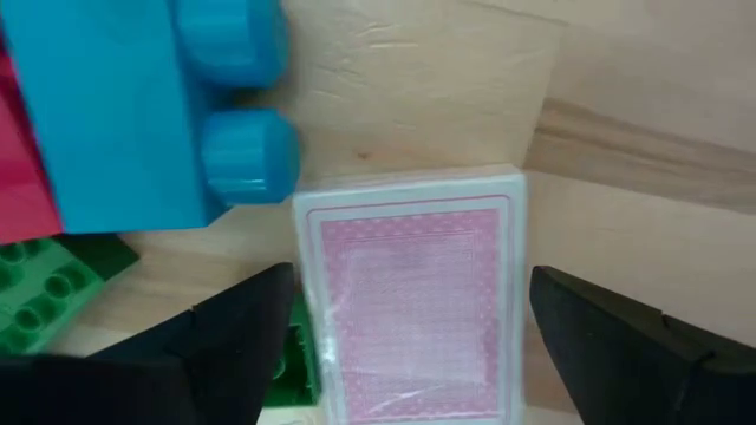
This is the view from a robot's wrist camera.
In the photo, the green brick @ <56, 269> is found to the left of the gripper.
